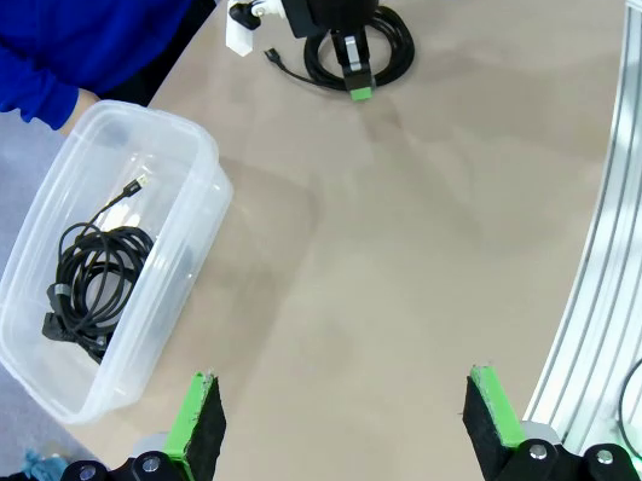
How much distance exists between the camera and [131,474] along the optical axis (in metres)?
0.089

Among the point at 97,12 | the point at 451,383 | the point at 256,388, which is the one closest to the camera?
the point at 451,383

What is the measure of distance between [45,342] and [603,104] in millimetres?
764

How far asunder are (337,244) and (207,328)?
0.570 feet

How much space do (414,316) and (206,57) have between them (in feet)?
1.528

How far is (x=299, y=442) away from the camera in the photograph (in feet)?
1.372

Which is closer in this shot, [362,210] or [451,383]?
[451,383]

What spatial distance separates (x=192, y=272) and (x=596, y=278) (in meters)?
0.533

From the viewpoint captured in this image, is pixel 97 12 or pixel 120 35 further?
pixel 120 35

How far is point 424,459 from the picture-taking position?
386mm

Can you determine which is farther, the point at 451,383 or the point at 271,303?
the point at 271,303

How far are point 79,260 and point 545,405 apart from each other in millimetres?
629

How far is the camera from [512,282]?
0.416m

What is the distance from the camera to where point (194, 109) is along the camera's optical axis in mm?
569

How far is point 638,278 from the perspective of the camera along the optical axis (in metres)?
0.510

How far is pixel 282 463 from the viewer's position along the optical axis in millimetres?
416

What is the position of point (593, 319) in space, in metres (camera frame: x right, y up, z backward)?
(0.374, -0.105, -0.515)

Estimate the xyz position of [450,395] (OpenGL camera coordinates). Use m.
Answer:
(0.127, -0.153, -0.399)

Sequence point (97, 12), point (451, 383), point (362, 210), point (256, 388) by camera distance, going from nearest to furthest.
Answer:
point (451, 383) < point (256, 388) < point (362, 210) < point (97, 12)

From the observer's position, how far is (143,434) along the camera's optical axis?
457 millimetres

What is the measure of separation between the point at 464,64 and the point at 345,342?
366 mm

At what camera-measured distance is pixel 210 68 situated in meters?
0.585

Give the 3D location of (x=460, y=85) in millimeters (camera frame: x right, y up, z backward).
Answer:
(166, 191, -492)
